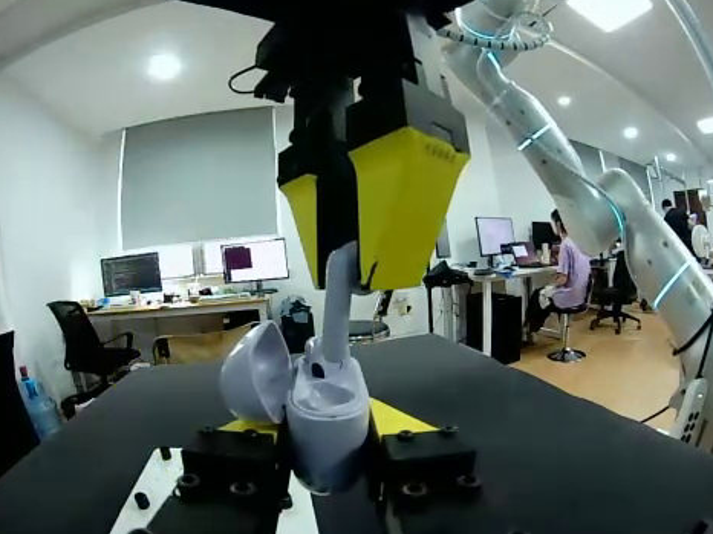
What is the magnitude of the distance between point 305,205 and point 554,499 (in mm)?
263

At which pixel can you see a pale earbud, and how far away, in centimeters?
(335, 306), 8.8 centimeters

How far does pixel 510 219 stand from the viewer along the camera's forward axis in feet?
9.323

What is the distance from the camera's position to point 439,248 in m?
2.354

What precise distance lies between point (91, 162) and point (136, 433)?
127.53 inches

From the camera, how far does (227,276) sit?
2.509 metres

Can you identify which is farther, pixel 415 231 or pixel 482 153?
pixel 482 153

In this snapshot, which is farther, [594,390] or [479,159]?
[479,159]

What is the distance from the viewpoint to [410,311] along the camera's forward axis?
3.093 metres

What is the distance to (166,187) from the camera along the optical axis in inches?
101.03

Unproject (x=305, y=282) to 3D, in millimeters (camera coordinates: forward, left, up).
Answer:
(2820, 451, -134)

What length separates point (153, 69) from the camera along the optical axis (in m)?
1.704

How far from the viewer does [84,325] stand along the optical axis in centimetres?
146.1

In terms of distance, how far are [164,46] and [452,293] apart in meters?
2.998

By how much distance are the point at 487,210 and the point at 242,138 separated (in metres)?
2.522

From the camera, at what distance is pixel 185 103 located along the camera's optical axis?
7.671 ft

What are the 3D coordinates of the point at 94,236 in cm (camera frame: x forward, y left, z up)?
(230.0, 246.3, 32.4)

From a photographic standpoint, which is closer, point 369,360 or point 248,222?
point 369,360

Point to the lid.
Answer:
(257, 367)
